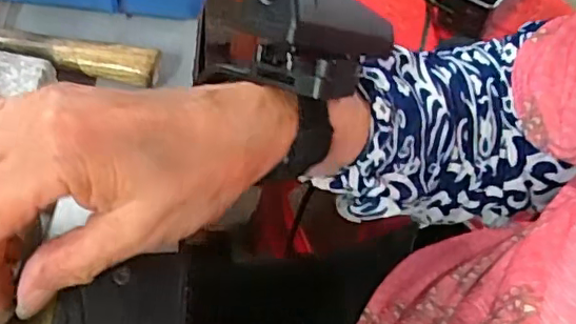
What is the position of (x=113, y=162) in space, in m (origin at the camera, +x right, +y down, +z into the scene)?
(-0.057, 0.000, 0.188)

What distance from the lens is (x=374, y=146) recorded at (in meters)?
0.272

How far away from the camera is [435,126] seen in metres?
0.297

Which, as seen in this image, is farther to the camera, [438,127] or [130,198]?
[438,127]

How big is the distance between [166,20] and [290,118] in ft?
0.566

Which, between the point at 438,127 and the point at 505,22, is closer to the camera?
the point at 438,127

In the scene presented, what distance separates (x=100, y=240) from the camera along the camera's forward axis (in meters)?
0.203

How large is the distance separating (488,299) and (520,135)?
0.092 metres

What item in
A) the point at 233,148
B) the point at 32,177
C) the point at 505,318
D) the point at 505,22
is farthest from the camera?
the point at 505,22

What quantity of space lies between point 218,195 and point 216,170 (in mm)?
10

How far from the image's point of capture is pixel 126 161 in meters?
0.191

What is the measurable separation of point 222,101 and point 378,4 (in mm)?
439

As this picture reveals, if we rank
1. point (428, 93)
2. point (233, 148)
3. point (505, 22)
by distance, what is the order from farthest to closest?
point (505, 22)
point (428, 93)
point (233, 148)

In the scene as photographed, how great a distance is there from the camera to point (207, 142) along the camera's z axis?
0.675 feet

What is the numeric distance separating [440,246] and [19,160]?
0.960 ft

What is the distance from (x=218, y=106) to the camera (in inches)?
8.50

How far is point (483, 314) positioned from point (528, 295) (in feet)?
0.165

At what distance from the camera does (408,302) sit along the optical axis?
0.361m

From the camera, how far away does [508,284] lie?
249 mm

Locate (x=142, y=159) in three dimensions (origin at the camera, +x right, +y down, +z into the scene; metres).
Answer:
(-0.049, -0.001, 0.193)

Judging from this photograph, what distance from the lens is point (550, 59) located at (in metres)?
0.294

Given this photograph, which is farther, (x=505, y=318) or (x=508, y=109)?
(x=508, y=109)

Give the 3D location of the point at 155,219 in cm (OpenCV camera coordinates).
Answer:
(-4.6, 2.0, 20.4)
